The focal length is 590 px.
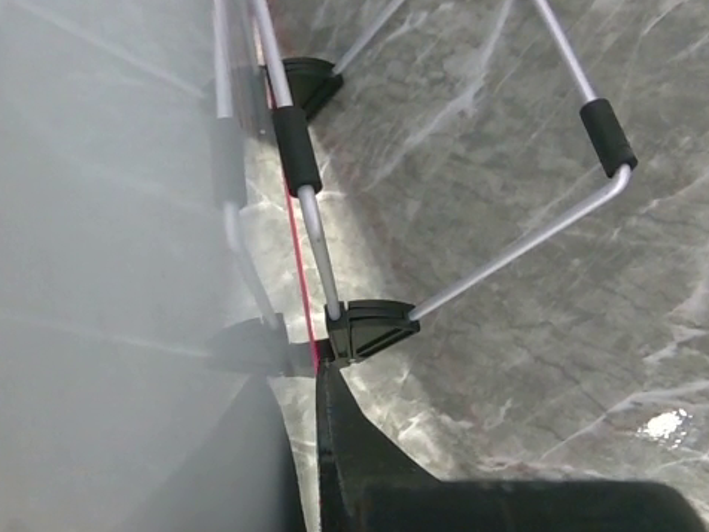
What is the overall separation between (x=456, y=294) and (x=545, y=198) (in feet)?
0.192

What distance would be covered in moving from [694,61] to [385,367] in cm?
18.8

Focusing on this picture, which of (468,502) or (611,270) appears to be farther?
(611,270)

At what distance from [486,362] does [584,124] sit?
107 mm

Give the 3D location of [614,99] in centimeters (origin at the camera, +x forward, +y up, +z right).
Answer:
(22.4, 6.2, 9.6)

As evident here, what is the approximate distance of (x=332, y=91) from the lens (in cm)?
33.6

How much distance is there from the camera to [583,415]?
231 mm

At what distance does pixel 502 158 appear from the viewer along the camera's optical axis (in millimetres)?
258

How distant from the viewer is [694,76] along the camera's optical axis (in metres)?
0.204

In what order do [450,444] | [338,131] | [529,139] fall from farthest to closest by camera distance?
1. [338,131]
2. [450,444]
3. [529,139]

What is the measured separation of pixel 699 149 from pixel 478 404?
13.4cm

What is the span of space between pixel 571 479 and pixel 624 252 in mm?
92

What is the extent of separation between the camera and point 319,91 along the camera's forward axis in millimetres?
335

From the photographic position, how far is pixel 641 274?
0.709 ft

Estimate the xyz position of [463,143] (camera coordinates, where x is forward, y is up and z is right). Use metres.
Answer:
(0.273, 0.056, 0.050)

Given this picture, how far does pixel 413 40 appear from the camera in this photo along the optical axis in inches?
11.63

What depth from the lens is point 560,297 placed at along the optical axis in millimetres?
238

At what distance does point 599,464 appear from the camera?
22.6 centimetres

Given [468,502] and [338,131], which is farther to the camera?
[338,131]

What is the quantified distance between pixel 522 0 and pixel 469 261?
112 millimetres

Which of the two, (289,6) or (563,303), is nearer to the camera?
(563,303)

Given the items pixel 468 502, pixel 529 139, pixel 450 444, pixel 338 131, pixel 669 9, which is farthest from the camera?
pixel 338 131

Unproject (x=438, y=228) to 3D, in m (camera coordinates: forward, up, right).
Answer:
(0.284, 0.018, 0.040)
